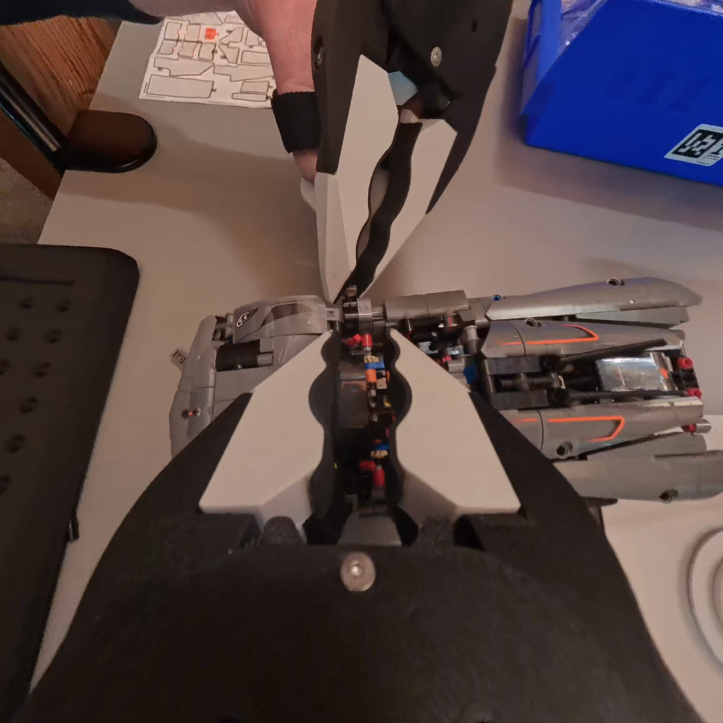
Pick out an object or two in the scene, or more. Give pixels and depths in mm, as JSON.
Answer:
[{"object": "table", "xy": [196, 219], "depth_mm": 242}, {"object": "car", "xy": [508, 363], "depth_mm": 146}]

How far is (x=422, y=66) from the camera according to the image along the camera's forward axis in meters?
0.13

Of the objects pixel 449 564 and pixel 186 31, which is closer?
pixel 449 564

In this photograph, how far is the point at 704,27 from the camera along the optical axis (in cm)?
18.2

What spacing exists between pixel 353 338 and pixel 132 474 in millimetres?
163

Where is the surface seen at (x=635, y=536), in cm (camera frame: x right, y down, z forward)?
(17.2, 11.0, 19.1)

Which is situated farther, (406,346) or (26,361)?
(26,361)

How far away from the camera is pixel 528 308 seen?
0.17 metres

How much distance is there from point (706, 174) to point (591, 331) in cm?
26.4

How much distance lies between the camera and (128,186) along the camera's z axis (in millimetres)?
247

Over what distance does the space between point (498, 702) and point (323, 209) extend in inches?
6.27

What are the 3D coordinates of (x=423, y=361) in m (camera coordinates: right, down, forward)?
(0.022, 0.000, 0.109)

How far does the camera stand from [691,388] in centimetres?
15.6

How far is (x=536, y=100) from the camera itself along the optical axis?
0.24 metres

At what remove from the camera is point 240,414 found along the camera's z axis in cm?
8.5

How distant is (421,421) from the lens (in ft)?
0.28

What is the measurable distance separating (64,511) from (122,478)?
3.0cm

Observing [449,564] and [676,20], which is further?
[676,20]
